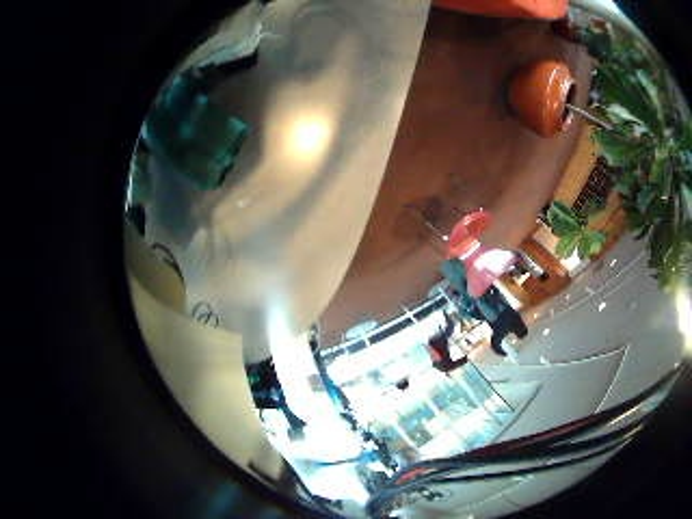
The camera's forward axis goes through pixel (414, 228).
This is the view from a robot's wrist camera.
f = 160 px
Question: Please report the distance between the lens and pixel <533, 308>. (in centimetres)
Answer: Roughly 567.0 cm from the viewpoint.

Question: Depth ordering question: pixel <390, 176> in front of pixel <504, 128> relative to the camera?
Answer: Yes

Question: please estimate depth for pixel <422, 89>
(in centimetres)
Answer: Roughly 73.6 cm.

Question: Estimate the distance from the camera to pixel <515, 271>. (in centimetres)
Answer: Close to 703.6 cm.

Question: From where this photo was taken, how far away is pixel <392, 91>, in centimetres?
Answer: It's about 7.9 cm away.

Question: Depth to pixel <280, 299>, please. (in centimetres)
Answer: About 12.7 cm from the camera.

